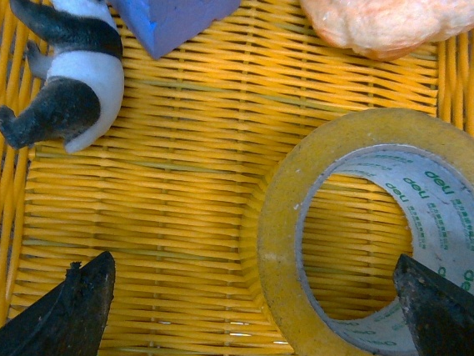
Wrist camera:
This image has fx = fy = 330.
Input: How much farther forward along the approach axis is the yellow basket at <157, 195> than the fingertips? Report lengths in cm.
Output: 6.7 cm
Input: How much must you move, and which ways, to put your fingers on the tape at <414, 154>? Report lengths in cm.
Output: right by 6.6 cm, up by 1.9 cm, forward by 4.4 cm
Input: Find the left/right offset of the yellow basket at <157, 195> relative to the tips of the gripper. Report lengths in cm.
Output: left by 4.2 cm
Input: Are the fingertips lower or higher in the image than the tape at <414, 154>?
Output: lower
